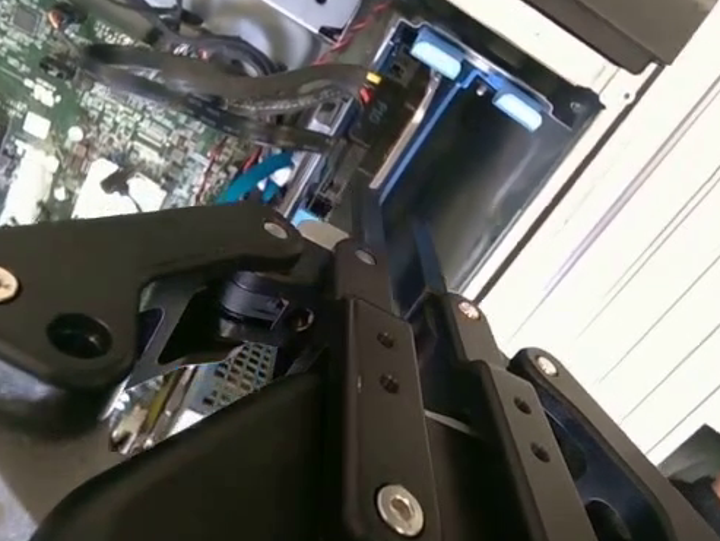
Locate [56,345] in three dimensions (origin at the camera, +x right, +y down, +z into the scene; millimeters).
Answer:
(-36, 9, 69)

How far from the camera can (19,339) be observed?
0.211ft

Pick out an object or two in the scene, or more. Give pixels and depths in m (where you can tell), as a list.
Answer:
- wires (235, 84)
- carrier (438, 48): 0.175 m

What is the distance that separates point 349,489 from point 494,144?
221 millimetres

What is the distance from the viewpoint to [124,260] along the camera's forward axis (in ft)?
0.274

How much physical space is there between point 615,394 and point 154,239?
413 mm

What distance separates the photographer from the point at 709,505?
0.607 m

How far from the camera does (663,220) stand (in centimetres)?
36.3

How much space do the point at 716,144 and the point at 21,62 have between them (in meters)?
0.404

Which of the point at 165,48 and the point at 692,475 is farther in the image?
the point at 692,475

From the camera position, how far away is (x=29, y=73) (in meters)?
0.319

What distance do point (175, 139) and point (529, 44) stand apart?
230 mm

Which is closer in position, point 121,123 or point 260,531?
point 260,531

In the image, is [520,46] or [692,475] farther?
[692,475]

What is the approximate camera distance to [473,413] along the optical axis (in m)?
0.098

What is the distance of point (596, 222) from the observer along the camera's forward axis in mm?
366

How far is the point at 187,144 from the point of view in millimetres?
334

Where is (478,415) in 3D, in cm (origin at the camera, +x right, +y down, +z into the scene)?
(2.0, 2.4, 9.6)
